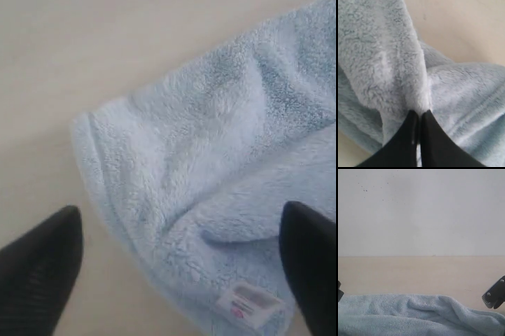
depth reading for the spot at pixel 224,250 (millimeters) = 237
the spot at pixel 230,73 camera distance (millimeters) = 276
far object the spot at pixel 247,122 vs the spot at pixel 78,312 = spot at pixel 78,312
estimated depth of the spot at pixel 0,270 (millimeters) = 75
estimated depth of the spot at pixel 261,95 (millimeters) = 267
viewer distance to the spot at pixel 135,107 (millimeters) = 295
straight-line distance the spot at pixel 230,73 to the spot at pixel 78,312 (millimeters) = 239
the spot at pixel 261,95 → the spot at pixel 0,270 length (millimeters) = 234
